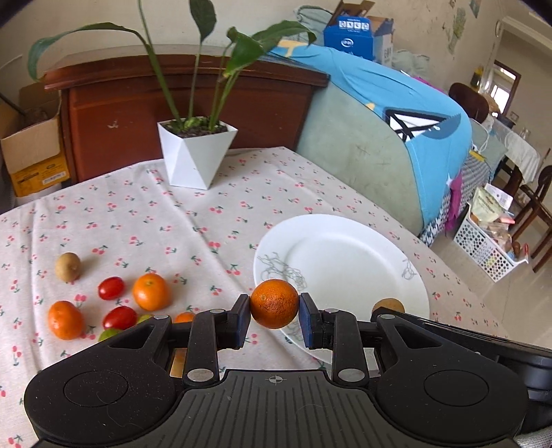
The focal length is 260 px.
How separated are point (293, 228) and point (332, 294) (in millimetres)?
93

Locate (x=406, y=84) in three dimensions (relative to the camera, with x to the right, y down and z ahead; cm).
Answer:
(21.7, -25.9, 33.8)

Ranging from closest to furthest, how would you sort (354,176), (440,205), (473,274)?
(440,205)
(354,176)
(473,274)

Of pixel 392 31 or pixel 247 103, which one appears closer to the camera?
pixel 247 103

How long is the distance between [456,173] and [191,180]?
0.419 meters

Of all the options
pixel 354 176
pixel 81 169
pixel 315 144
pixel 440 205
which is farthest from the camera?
pixel 315 144

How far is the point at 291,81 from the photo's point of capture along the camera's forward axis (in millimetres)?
411

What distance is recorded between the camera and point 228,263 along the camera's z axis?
25.9cm

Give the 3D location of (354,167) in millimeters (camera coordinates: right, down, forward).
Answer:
(149, -139, 473)

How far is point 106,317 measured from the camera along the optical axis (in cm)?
16.2

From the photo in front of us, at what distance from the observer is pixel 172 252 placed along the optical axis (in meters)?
0.249

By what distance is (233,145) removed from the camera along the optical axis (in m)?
0.444

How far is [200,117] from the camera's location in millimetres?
360

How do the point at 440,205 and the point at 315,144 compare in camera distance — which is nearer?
the point at 440,205

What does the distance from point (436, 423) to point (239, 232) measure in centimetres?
27.5

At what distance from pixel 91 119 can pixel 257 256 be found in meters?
0.284

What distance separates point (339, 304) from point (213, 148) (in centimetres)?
24.1

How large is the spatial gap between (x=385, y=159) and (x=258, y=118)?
0.792 feet

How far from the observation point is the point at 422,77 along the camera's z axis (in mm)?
929

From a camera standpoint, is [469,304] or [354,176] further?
[354,176]

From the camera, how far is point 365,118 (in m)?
0.419

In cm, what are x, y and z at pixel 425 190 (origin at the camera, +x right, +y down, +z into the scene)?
(24.8, -8.1, 37.5)

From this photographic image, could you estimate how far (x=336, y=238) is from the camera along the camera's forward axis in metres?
0.317
